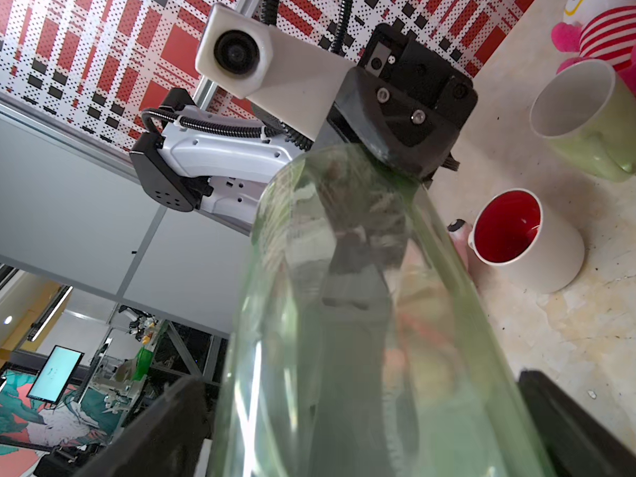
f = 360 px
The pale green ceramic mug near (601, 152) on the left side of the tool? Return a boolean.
False
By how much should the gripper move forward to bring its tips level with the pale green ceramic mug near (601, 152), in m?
0.253
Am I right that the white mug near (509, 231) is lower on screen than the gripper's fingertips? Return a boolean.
False
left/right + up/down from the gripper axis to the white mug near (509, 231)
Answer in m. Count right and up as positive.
(0.174, -0.123)
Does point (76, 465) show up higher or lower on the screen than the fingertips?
Lower
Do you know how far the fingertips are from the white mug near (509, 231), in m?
0.363
